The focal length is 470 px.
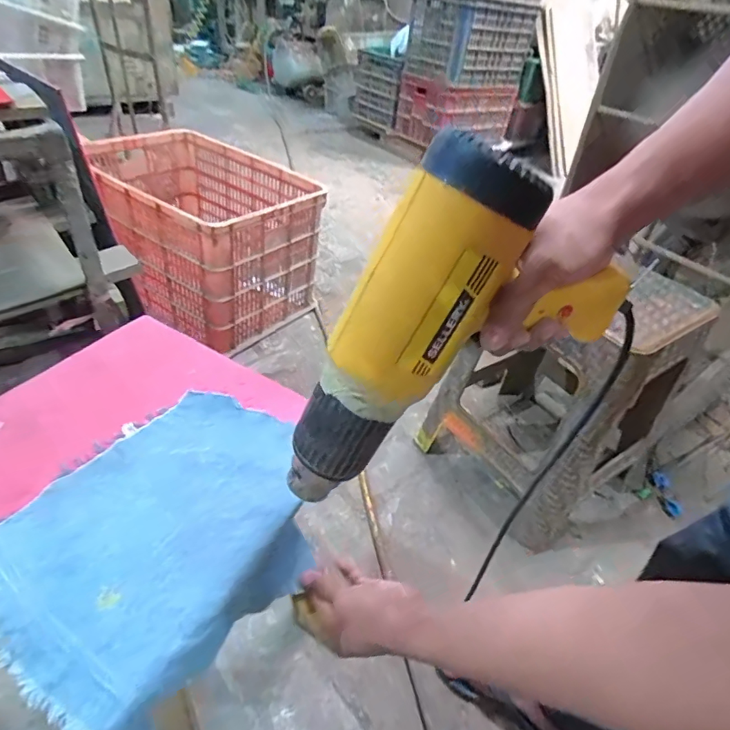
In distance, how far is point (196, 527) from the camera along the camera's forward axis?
1.191ft

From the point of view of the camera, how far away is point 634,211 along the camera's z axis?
28.2cm

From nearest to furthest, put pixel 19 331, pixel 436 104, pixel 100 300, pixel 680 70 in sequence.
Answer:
1. pixel 100 300
2. pixel 680 70
3. pixel 19 331
4. pixel 436 104

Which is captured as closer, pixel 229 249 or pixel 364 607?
pixel 364 607

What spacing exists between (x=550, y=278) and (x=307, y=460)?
18.3 cm

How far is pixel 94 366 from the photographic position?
476 millimetres

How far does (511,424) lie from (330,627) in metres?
0.866

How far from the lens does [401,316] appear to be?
0.249 metres

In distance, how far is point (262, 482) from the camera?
1.306 feet

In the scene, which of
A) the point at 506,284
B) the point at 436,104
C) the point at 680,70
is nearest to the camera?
the point at 506,284

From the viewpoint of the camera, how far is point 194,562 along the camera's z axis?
0.341m

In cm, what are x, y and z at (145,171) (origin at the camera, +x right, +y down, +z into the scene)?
(-70.8, -62.4, 150.7)

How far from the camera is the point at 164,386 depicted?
47.4cm

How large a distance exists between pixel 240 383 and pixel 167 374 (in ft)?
0.259

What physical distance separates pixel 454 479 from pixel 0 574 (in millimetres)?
859

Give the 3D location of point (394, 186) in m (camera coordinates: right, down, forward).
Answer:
(0.160, -0.955, 2.496)

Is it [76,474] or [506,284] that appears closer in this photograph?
[506,284]

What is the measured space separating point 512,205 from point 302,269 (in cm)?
119.9

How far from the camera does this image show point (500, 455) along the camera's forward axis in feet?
2.957

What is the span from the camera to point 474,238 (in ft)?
0.747

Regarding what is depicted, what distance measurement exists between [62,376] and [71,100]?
1.611 meters

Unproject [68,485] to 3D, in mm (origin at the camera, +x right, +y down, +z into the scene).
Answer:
(-237, 96, 375)

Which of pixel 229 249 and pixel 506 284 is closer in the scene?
pixel 506 284
